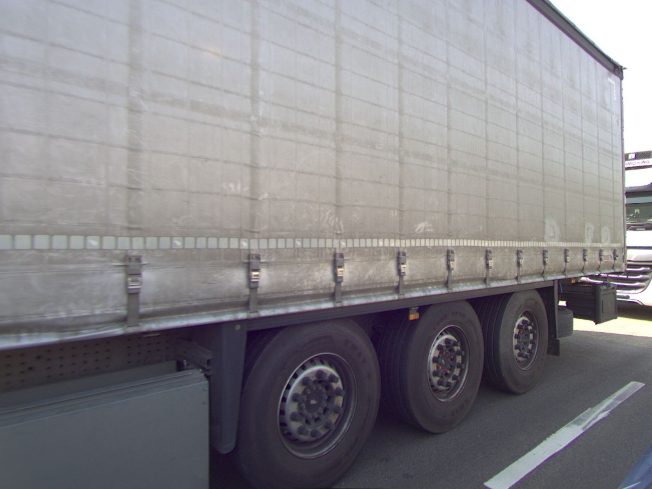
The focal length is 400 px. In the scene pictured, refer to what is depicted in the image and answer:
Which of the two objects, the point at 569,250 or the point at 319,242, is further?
the point at 569,250

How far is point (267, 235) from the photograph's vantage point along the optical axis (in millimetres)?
2053

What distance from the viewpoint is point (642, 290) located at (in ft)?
26.4

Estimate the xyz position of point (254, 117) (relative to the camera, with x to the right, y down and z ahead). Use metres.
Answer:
(-0.36, -0.62, 2.07)

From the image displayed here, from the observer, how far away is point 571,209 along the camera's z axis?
4484 mm

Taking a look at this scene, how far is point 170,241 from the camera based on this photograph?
1.78 metres

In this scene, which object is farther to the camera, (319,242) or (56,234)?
(319,242)

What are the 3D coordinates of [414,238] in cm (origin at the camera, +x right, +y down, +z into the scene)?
(60, -4, 270)

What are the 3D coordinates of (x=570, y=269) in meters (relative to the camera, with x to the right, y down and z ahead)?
(2.80, 0.28, 4.52)

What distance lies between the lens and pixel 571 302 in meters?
5.54

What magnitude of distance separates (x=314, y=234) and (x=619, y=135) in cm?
546

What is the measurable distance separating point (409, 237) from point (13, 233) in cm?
205

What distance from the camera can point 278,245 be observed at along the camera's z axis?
2189mm

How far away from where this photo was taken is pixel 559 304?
210 inches

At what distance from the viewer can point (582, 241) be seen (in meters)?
4.71

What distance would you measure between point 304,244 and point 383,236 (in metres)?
0.56

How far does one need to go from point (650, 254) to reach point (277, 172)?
8.87m

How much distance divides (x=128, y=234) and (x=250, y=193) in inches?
23.0

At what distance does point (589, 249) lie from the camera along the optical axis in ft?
15.5

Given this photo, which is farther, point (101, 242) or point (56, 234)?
point (101, 242)

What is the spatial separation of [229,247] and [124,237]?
0.50 m

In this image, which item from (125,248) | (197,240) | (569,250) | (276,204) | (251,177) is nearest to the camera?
(125,248)

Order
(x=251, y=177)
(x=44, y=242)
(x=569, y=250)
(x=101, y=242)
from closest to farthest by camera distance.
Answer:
(x=44, y=242) → (x=101, y=242) → (x=251, y=177) → (x=569, y=250)
